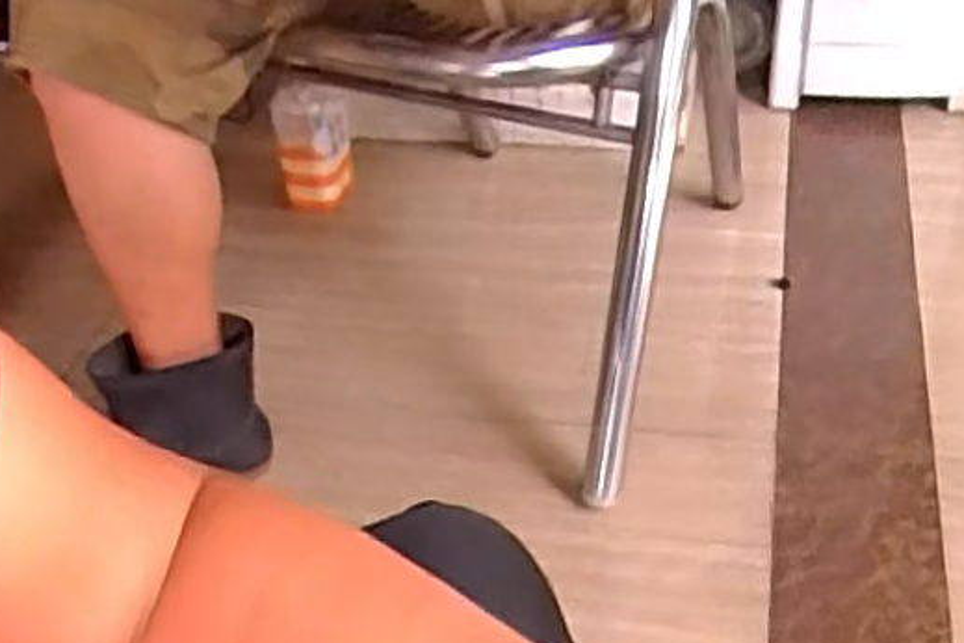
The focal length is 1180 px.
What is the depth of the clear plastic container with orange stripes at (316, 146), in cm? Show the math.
Edge pixels: (299, 81), (317, 211)
Real span ≈ 16.5 cm
Apparent span = √((317 − 299)² + (211 − 81)²) = 131 px
Distance from the camera = focal length × real span ÷ apparent span = 1180 × 16.5 ÷ 131 = 148.6 cm
